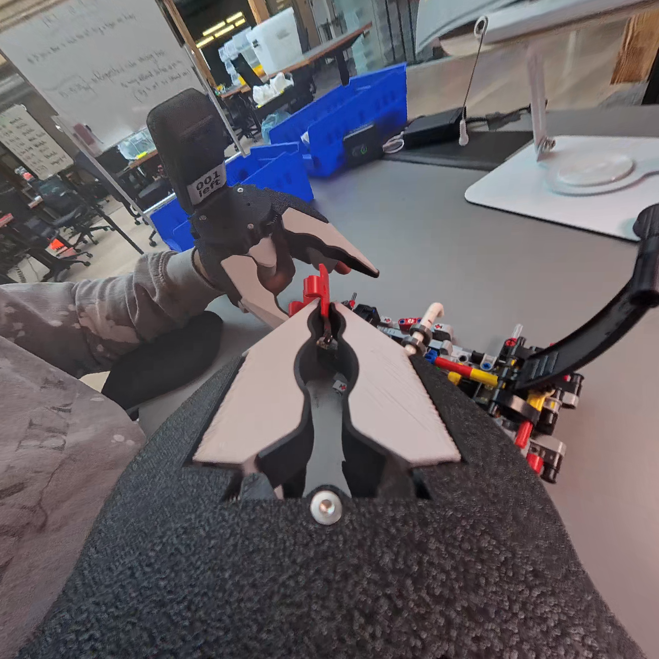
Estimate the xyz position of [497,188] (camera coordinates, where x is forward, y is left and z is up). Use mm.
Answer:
(361, -219, 184)

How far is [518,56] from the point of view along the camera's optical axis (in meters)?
2.791

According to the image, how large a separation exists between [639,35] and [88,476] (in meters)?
2.910

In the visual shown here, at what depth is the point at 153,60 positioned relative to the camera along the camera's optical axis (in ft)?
5.829

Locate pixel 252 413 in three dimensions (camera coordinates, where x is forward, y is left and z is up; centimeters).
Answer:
(7.5, 2.1, -2.3)

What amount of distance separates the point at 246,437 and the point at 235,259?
0.640 feet

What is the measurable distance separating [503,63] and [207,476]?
4.248 metres

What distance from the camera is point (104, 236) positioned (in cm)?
455.7

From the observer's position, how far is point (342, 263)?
0.881 ft

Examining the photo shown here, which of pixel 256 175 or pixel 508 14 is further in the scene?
pixel 256 175

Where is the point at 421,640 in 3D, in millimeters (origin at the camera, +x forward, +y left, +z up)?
(38, -13, -43)

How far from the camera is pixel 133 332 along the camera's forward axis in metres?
0.375

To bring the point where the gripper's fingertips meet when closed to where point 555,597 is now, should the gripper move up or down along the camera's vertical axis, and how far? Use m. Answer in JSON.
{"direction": "down", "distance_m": 0.055}

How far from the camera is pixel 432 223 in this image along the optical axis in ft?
1.224

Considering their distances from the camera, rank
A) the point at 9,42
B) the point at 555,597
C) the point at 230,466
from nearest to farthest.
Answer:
the point at 555,597
the point at 230,466
the point at 9,42

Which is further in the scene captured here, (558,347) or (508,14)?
(508,14)

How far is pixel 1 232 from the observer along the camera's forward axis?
344.3 cm

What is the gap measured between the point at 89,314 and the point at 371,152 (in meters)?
0.572

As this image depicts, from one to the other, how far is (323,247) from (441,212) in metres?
0.228

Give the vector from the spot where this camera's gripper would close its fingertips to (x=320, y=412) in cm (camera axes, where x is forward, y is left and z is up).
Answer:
(10.0, 0.8, -9.0)

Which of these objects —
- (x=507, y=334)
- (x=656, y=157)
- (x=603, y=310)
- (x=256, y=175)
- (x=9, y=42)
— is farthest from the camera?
(x=9, y=42)

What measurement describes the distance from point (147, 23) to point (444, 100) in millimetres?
2527

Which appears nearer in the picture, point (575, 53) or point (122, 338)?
point (122, 338)

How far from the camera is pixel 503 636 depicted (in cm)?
3.8

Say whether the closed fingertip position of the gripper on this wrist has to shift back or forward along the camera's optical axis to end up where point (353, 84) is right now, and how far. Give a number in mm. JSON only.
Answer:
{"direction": "forward", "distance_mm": 591}

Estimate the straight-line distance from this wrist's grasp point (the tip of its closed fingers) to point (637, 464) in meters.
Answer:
0.196

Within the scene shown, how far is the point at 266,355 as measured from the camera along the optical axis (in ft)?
0.313
